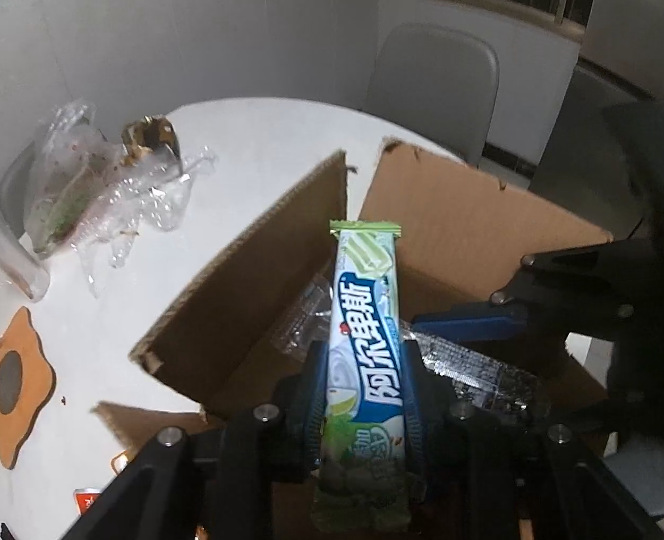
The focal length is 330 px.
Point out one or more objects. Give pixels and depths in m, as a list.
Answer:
- wafer [365, 331]: 0.123 m
- box [238, 289]: 0.136 m

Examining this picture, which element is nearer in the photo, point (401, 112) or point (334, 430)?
point (334, 430)

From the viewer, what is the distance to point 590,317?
0.105m

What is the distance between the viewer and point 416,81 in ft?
2.926

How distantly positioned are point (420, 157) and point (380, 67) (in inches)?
38.60

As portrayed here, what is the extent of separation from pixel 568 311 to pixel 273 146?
1.539ft

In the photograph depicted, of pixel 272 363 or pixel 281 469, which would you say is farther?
pixel 272 363

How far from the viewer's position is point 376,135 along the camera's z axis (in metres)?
0.484

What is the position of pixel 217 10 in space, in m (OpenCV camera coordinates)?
(-0.446, -0.931, 0.849)

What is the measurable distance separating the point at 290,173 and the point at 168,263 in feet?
0.668

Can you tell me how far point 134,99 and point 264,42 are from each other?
1.950 ft

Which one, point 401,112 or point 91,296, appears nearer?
point 91,296

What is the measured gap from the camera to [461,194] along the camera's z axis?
0.164 metres

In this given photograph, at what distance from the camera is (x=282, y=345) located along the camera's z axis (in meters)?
0.181

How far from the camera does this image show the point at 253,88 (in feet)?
3.981

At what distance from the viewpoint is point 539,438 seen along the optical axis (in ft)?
0.214

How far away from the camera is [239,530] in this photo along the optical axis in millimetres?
45

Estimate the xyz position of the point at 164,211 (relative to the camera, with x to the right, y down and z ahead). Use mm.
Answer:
(-231, -78, 399)
